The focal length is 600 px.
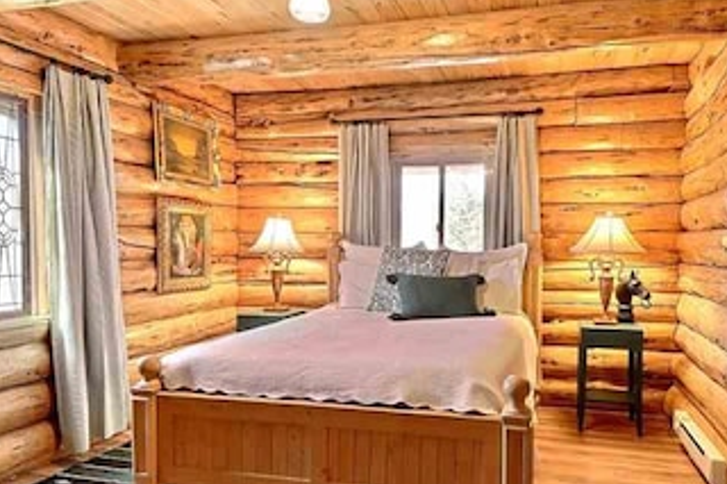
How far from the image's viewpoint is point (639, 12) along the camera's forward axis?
3230 mm

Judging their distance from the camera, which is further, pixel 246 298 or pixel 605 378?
pixel 246 298

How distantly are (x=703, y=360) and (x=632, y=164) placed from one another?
1.59m

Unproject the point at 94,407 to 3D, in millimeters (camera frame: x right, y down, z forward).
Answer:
(-1592, 1004, 3677)

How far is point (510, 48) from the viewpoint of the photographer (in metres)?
3.47

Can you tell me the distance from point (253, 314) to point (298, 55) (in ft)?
6.58

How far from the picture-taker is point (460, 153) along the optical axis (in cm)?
474

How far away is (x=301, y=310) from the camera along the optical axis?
508 centimetres

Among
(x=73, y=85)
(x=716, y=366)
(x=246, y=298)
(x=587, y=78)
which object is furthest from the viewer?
(x=246, y=298)

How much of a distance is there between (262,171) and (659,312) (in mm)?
3439

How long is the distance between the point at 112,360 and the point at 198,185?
162 centimetres

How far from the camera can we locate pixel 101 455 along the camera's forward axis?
3.55m

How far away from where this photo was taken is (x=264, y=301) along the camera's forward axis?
5.34m

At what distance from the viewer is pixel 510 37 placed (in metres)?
3.45

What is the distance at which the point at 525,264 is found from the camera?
169 inches

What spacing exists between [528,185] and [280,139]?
7.08ft

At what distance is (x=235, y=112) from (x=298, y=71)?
59.0 inches

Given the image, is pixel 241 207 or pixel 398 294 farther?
pixel 241 207

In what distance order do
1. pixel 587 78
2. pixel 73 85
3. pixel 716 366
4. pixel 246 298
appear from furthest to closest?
1. pixel 246 298
2. pixel 587 78
3. pixel 73 85
4. pixel 716 366

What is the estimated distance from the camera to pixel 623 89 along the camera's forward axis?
429 cm

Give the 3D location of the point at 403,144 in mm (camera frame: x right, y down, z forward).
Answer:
(342, -775, 4867)

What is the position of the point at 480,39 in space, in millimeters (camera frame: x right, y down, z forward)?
(696, -1167, 3513)
